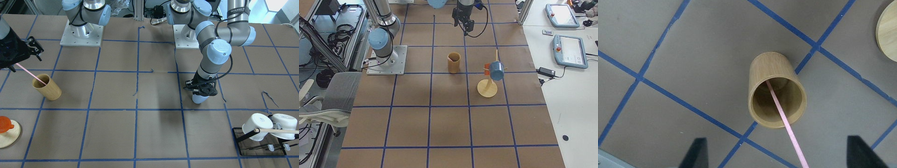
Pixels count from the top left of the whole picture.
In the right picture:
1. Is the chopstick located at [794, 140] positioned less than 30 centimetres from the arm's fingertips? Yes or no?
yes
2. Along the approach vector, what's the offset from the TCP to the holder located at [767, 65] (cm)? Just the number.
19.2
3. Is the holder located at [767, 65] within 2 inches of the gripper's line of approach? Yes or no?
yes
